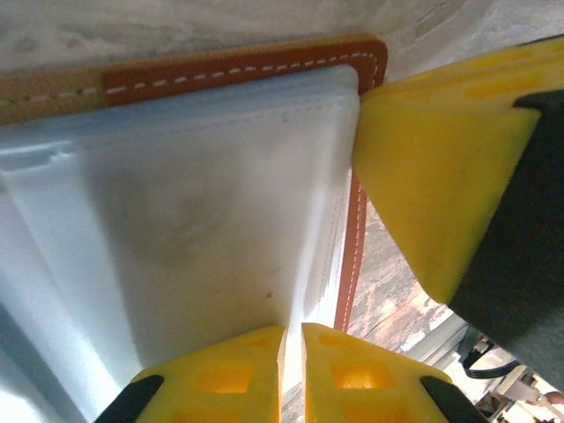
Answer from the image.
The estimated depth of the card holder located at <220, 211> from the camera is 6 centimetres.
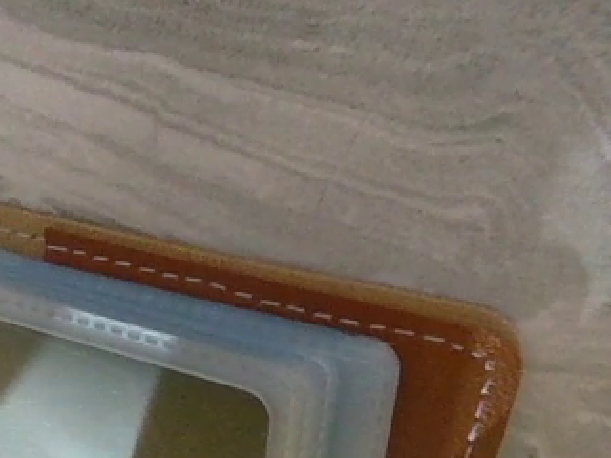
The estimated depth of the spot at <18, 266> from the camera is 9 centimetres.
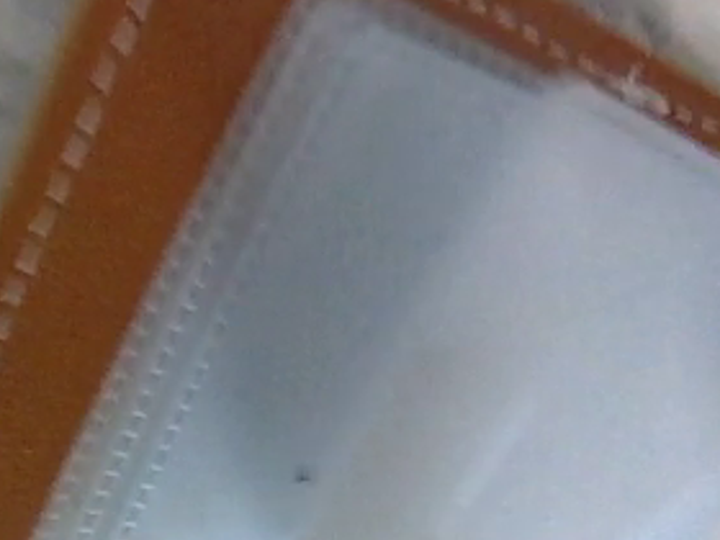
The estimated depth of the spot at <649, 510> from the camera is 12 centimetres.
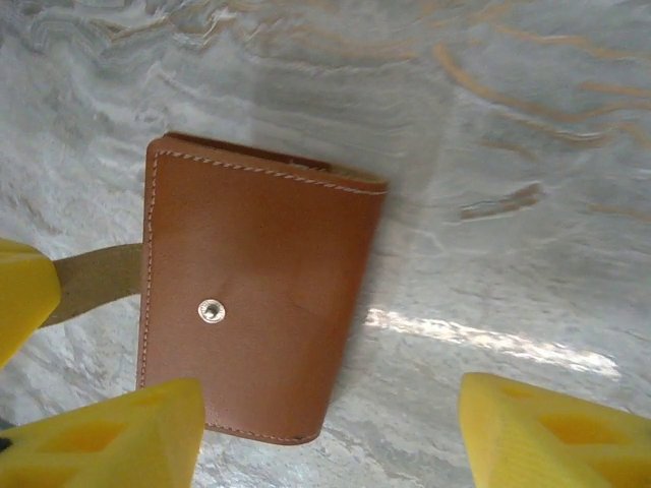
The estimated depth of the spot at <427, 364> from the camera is 14 centimetres.
